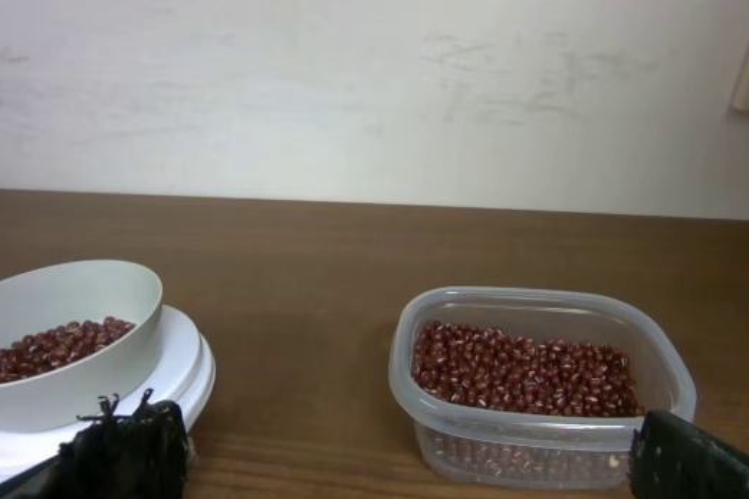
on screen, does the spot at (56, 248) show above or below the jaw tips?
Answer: Above.
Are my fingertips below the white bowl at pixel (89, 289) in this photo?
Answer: Yes.
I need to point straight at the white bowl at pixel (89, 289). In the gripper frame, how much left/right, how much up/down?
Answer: 0.228 metres to the left and 0.082 metres down.
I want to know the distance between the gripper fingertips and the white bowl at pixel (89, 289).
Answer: 0.321 metres.
